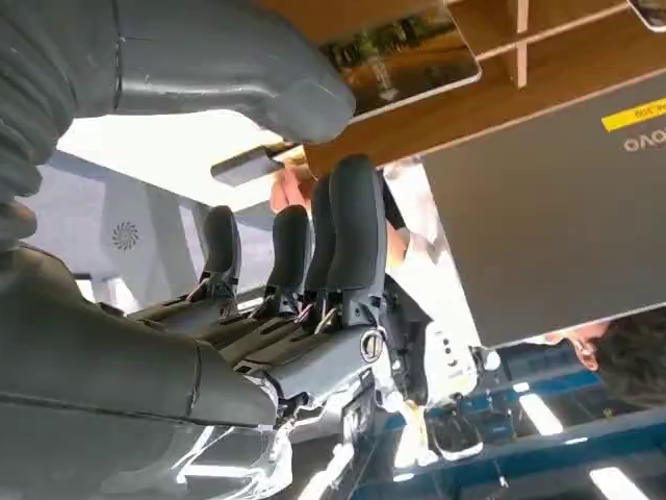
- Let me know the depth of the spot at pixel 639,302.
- about 0.30 m
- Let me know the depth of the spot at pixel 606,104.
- about 0.34 m
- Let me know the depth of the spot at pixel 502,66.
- about 0.19 m
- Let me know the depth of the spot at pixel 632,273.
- about 0.31 m
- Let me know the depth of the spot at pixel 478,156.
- about 0.36 m
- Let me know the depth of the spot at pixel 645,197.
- about 0.32 m
